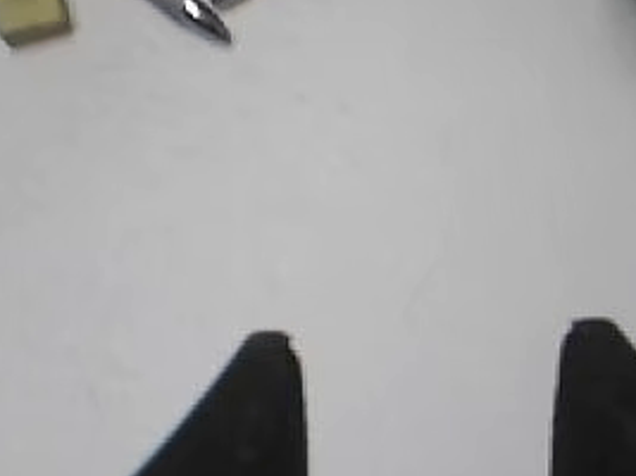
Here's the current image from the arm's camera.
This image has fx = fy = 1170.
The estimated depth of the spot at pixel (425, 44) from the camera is 39 cm.
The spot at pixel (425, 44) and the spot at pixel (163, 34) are 9 cm apart.
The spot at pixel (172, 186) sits 39 cm from the camera.
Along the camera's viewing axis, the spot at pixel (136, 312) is 38 cm out.
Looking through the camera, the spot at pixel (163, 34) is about 40 cm away.
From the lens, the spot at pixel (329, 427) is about 37 cm away.
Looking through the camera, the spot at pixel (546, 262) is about 37 cm away.
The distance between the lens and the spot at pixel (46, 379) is 38 cm.
